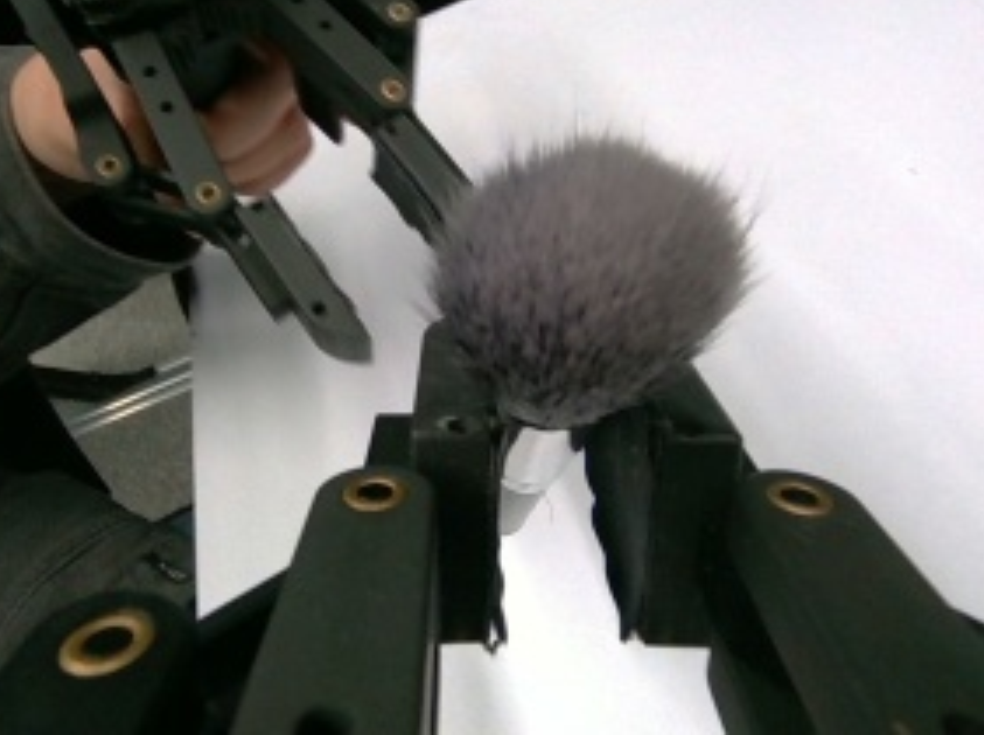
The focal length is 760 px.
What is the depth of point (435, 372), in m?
0.087
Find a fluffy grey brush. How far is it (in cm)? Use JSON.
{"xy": [593, 253], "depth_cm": 7.5}
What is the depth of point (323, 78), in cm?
19.4
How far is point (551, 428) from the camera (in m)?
0.085
